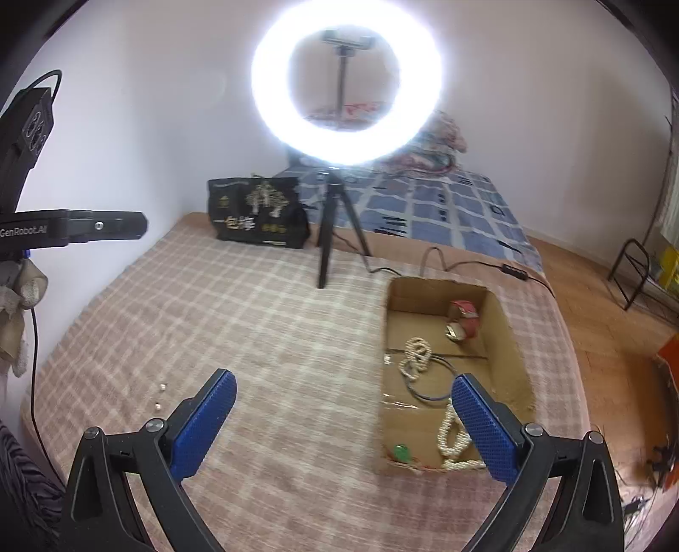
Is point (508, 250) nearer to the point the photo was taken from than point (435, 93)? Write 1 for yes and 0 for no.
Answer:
0
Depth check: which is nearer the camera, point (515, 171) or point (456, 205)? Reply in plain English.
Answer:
That would be point (456, 205).
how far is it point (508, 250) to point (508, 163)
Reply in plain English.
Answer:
It's about 101.6 cm.
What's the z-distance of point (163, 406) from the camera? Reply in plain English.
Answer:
Roughly 26.1 cm.
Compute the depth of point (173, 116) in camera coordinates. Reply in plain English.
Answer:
Looks like 46.0 cm.
